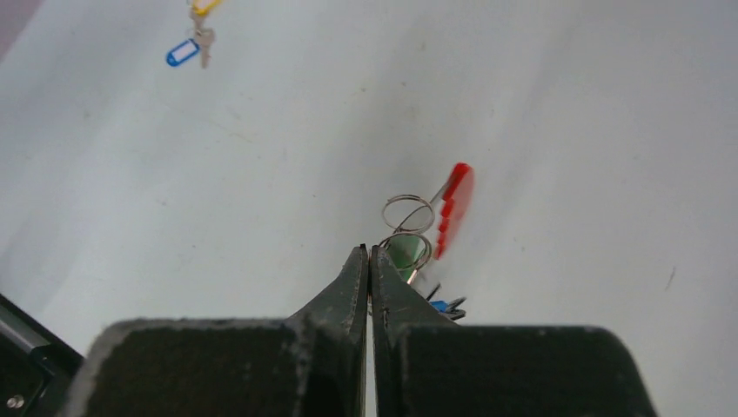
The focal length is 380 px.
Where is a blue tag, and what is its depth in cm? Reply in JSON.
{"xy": [185, 49], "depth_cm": 47.6}
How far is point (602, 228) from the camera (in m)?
0.374
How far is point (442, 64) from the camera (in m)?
0.427
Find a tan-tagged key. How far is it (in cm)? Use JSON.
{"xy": [206, 34], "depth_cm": 47.7}
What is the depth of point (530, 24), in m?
0.422
